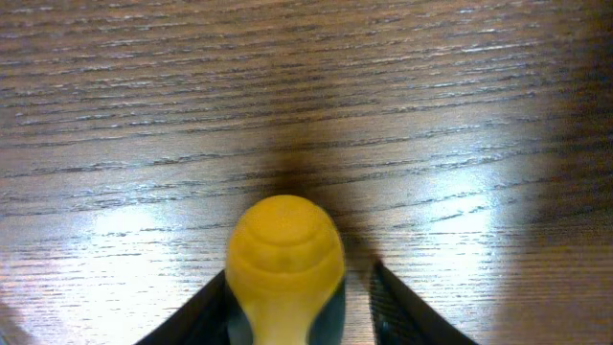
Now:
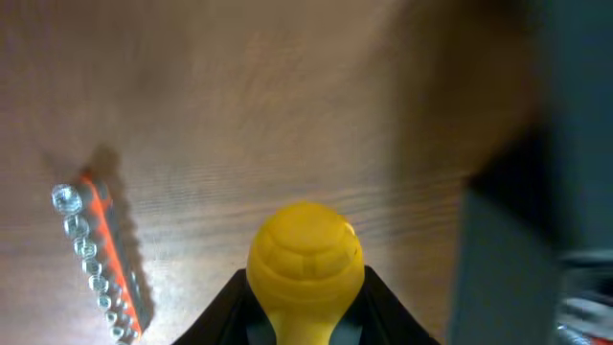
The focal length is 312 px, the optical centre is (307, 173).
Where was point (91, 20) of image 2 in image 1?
out of view
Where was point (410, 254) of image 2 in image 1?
[556, 261]
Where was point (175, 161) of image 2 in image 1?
out of view
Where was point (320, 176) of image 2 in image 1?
[391, 68]
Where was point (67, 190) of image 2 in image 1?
out of view
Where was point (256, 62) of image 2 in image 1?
out of view
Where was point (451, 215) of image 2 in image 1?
out of view
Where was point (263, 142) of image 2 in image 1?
out of view
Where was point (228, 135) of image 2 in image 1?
out of view
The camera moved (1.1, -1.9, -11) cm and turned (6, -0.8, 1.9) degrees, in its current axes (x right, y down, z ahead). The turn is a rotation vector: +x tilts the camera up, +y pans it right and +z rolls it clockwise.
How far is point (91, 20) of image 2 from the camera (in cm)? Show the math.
Same point in image 1: out of view, so can't triangulate
Depth ≈ 15.3 cm
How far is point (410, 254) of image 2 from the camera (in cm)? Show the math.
Same point in image 1: (556, 261)
Lens distortion: small
With the camera's turn undone = (556, 261) rotated by (-6, 0.8, -1.9) degrees = (576, 290)
Disparity in x = 576 - 410 = 166 px
Pixels from centre = 576 - 307 = 269 px
Depth = (focal length * move right - pixels from centre * move ahead) / disparity = (312 * 1.1 - 269 * (-11)) / 166 = (343.2 - (-2959)) / 166 = 3302.2 / 166 = 19.9 cm
